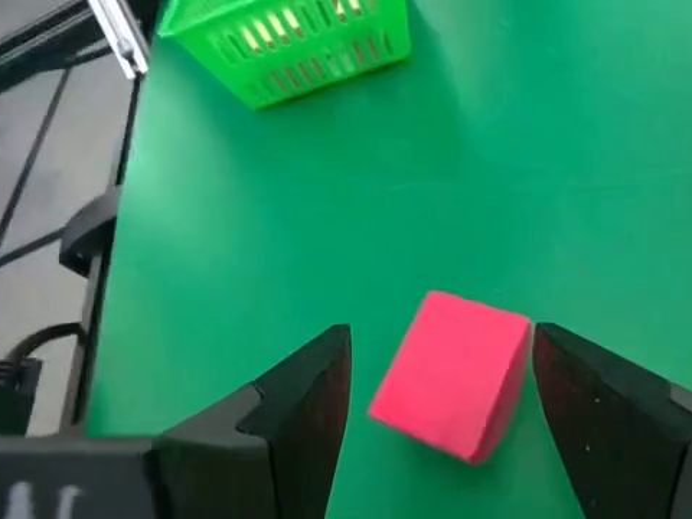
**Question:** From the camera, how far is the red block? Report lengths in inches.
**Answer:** 4.6 inches

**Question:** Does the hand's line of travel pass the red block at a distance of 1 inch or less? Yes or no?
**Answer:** yes

